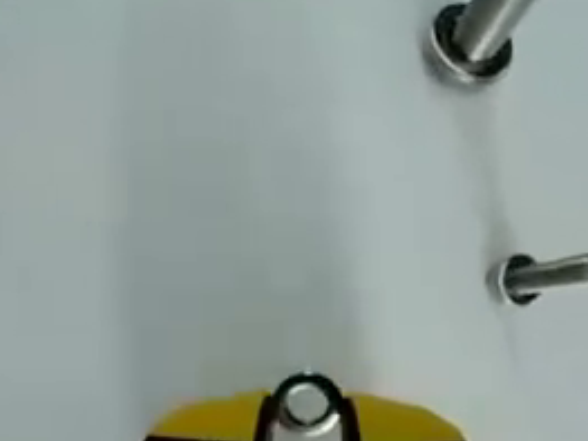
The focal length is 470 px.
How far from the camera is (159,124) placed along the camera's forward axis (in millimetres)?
176

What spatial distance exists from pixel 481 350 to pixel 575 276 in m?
0.056

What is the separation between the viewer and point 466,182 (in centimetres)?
17.2

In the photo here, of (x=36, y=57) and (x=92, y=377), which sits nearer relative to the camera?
(x=92, y=377)

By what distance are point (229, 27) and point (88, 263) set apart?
0.359 feet

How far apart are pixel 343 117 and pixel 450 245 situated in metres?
0.062

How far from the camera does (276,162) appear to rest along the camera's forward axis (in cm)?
17.3

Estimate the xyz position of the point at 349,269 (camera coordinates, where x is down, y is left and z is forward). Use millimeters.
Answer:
(17, -20, 166)

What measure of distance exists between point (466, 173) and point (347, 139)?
0.155 ft

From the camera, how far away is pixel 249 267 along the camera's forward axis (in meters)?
0.166

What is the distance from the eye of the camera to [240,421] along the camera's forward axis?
0.090 meters

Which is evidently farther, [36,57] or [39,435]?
[36,57]

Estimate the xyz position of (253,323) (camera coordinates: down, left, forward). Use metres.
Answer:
(0.036, 0.014, 0.163)

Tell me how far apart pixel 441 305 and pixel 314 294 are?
4.6 centimetres

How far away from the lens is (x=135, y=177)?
0.565 ft

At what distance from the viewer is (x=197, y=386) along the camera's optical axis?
0.519 ft

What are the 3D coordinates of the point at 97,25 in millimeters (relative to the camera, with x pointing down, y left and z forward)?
(-85, 87, 185)

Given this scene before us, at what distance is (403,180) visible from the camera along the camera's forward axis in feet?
0.565

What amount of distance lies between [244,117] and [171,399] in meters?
0.108

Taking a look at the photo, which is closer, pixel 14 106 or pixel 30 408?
pixel 30 408

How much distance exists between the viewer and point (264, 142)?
175 mm
